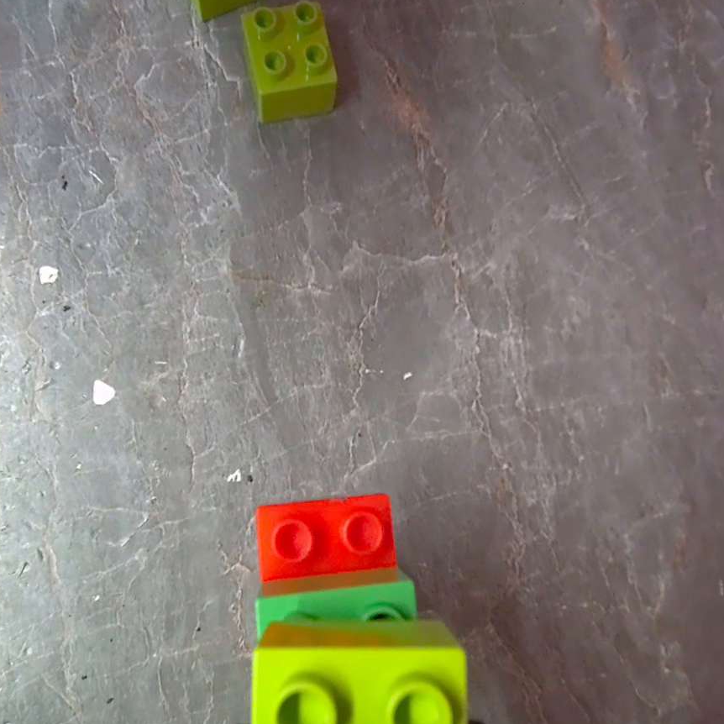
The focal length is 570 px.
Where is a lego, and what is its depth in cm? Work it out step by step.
Pixel: (292, 76)
Edge pixels: (250, 68), (331, 53)
Apparent size = √((331 - 250)² + (68 - 53)²) = 82 px
True size ≈ 3.2 cm
Depth = focal length × true size / apparent size = 570 × 3.2 / 82 = 22.2 cm
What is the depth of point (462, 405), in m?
0.238
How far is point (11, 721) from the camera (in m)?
0.208
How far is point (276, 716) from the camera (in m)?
0.079
